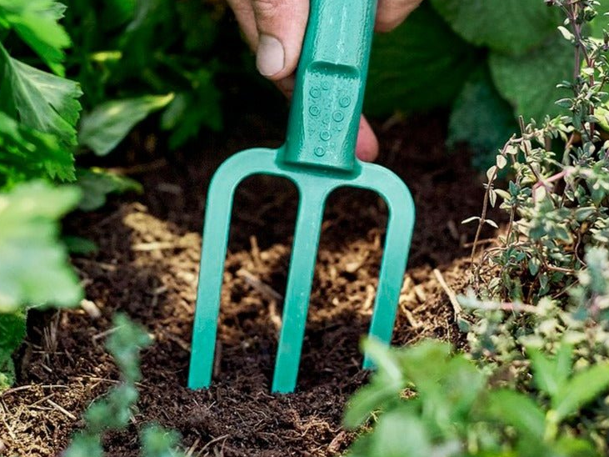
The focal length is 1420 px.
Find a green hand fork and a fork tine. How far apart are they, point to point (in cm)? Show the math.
Green hand fork: at (321, 110), depth: about 56.4 cm
Fork tine: at (218, 256), depth: about 56.2 cm
Difference in the image plane: about 7.1 cm
Depth difference = 56.4 - 56.2 = 0.2 cm
Total distance = sqrt(difference in the image plane^2 + depth difference^2) = sqrt(7.1^2 + 0.2^2) = 7.1 cm
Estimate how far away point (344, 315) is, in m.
0.60
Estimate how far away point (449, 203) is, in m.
0.65
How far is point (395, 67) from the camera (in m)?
0.72
